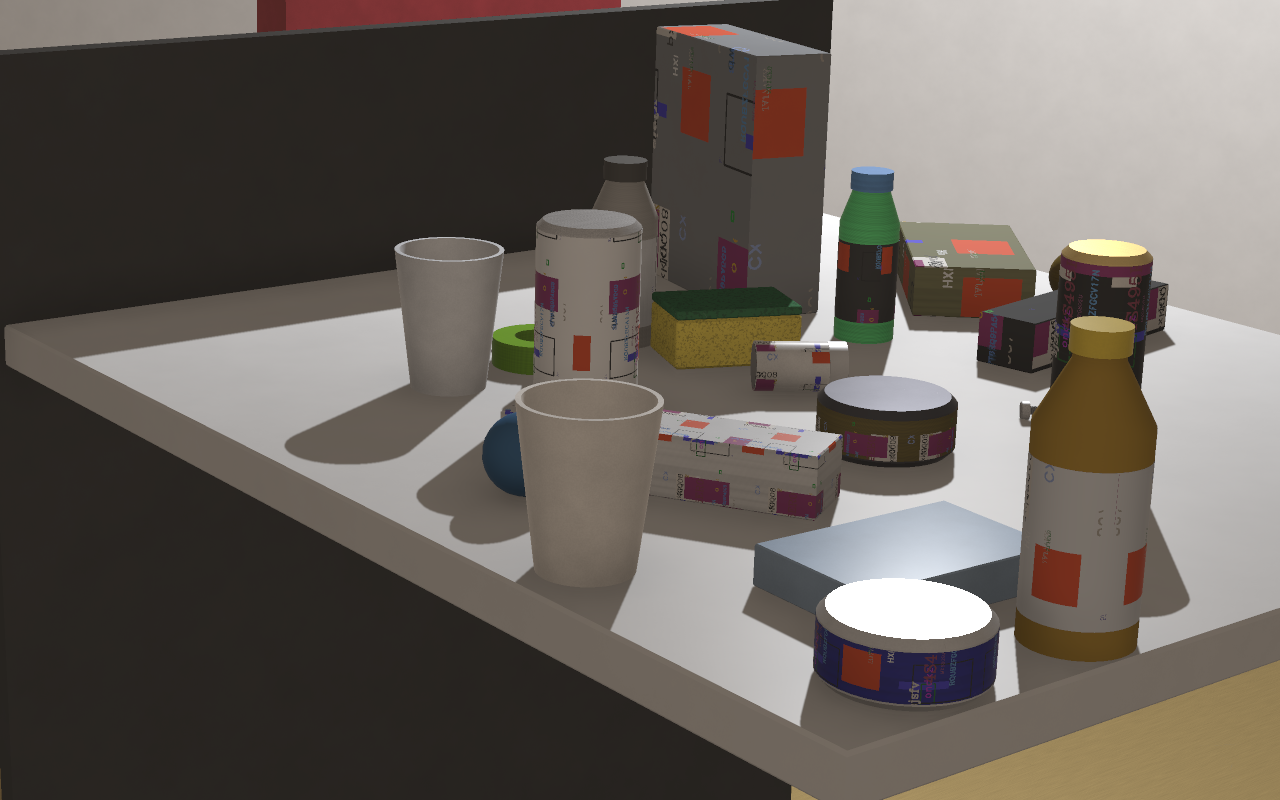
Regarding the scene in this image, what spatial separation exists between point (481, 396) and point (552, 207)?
439 millimetres

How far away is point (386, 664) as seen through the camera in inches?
77.30

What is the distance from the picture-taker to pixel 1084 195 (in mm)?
4424

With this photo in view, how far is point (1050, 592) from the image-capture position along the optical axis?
3.759ft

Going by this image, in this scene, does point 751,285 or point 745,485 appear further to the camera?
point 751,285

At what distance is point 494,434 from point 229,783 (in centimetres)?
66.6

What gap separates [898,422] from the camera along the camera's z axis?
55.83 inches

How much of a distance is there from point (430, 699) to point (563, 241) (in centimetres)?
64.6

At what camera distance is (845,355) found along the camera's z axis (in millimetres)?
1566

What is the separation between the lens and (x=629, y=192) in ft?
5.400

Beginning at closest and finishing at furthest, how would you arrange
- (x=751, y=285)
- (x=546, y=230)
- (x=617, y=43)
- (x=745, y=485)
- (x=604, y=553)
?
(x=604, y=553) < (x=745, y=485) < (x=546, y=230) < (x=751, y=285) < (x=617, y=43)

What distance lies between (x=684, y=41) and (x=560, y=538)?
0.681 m

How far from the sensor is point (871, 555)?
121.4 centimetres

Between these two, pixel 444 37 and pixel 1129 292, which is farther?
pixel 444 37

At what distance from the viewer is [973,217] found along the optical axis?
14.844ft

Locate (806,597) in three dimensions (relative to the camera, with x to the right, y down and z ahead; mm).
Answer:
(83, 98, 1199)

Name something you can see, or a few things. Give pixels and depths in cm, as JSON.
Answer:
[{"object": "can", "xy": [906, 644], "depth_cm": 107.5}]

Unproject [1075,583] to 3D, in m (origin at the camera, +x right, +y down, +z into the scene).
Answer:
(0.206, 0.087, 1.139)
